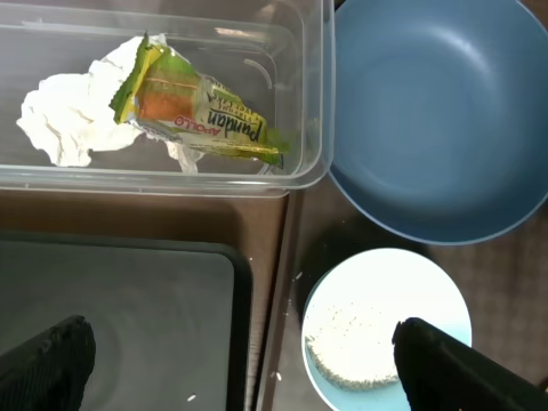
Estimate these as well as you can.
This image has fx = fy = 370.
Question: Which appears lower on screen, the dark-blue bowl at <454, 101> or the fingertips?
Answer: The fingertips

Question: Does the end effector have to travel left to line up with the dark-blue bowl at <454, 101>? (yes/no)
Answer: No

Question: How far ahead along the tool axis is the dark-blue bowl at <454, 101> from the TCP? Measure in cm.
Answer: 25.4 centimeters

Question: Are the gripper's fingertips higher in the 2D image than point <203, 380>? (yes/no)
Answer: Yes

